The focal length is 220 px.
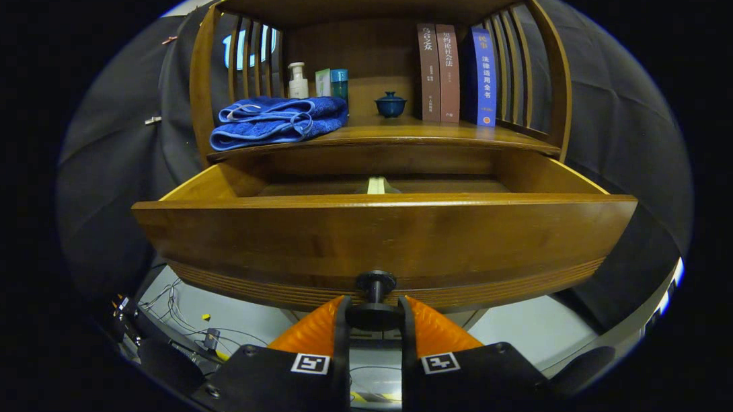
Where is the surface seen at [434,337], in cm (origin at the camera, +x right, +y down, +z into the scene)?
(3.1, 7.1, 8.3)

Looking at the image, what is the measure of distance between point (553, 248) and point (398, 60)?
574 mm

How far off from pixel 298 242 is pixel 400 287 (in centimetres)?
7.7

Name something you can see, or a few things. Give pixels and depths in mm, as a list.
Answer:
- countertop (406, 134): 258 mm
- white pump bottle (298, 80): 401 mm
- dark blue lidded cup (390, 104): 416 mm
- folded blue towel (278, 123): 243 mm

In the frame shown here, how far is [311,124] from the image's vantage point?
23.7 cm

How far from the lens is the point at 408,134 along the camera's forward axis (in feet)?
0.858

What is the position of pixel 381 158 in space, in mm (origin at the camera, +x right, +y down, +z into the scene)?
(26, -98, 384)

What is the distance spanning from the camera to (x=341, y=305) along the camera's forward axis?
116mm

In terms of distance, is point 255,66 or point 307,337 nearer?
point 307,337

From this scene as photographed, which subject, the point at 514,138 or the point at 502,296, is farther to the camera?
the point at 514,138

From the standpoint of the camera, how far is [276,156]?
40.3 centimetres

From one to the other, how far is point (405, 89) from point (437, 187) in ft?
1.121

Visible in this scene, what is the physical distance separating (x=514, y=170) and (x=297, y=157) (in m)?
0.396

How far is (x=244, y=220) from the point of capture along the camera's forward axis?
5.10 inches

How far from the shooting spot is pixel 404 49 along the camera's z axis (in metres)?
0.422

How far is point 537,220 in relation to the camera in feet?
0.369

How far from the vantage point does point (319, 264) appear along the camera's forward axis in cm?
13.9

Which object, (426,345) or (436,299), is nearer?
(426,345)
